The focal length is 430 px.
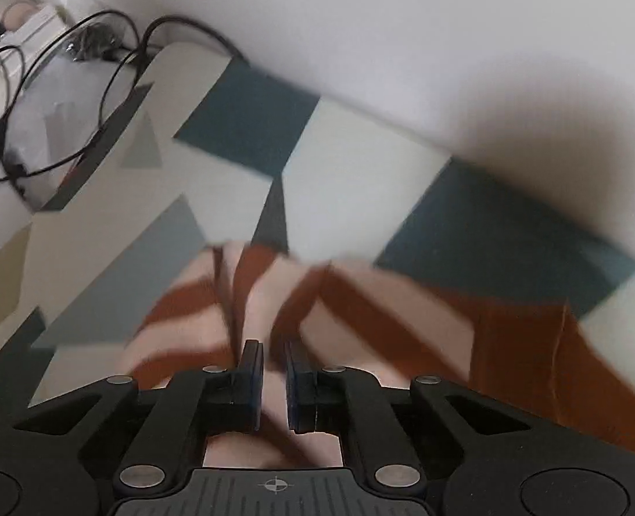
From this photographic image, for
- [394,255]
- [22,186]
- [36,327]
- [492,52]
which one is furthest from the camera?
[22,186]

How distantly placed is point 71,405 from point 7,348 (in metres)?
0.272

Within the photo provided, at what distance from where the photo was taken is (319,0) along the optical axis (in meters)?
0.198

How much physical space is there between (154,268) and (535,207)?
22.3cm

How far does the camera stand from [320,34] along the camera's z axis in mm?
223

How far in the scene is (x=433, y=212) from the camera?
0.219m

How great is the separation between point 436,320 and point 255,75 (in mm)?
226

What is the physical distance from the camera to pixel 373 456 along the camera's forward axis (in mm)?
63

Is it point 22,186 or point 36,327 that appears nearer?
point 36,327

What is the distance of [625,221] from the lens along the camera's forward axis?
0.174m

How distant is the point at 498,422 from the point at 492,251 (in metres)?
0.138

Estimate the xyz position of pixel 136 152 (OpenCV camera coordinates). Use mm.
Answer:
(-143, -84, 322)

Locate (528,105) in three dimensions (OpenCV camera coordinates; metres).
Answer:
(0.094, -0.065, 0.169)

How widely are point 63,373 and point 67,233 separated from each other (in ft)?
0.399

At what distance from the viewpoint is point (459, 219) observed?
0.213 meters

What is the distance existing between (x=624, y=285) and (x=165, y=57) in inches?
15.26

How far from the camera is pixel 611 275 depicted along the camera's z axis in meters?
0.175

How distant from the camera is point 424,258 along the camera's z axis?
0.209m

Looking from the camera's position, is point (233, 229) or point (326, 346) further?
point (233, 229)

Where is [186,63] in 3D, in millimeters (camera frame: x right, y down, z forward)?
(-110, -167, 339)

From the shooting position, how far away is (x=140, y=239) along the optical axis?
0.276 meters

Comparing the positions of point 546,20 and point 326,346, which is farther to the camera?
point 326,346

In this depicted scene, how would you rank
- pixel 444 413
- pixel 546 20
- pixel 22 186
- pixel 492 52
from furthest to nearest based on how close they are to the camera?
1. pixel 22 186
2. pixel 492 52
3. pixel 546 20
4. pixel 444 413
